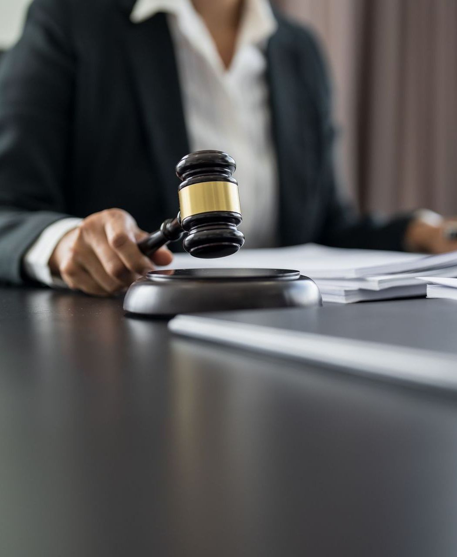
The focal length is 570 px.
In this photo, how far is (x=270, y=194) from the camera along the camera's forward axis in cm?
142

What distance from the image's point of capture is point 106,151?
1.22 meters

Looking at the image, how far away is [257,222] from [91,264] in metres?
0.85

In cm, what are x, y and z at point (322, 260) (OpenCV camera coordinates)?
(10, -2, 62)

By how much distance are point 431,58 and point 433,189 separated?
0.57m

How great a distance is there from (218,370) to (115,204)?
3.47 ft

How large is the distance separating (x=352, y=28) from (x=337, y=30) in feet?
0.34

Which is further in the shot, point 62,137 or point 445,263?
point 62,137

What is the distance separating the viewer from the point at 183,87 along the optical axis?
1.31 m

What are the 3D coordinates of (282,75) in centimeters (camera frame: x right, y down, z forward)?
(14, -52, 146)

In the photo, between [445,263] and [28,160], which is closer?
[445,263]

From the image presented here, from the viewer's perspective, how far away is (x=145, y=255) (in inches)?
22.4

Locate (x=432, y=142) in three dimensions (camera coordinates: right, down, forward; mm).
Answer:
(898, -598, 2496)

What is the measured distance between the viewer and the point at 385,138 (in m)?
2.44

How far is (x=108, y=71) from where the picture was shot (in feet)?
3.95

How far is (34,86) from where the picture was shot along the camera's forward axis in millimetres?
1101

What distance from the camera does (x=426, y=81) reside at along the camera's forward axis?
8.18 ft

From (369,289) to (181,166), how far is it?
0.58 ft

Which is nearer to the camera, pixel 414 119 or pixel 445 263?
pixel 445 263

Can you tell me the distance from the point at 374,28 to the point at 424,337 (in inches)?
98.9

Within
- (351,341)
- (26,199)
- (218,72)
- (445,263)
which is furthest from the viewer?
(218,72)

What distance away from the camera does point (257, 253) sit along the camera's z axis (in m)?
0.90

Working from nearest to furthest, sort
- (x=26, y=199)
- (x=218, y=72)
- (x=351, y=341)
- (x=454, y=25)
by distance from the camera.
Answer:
(x=351, y=341) → (x=26, y=199) → (x=218, y=72) → (x=454, y=25)
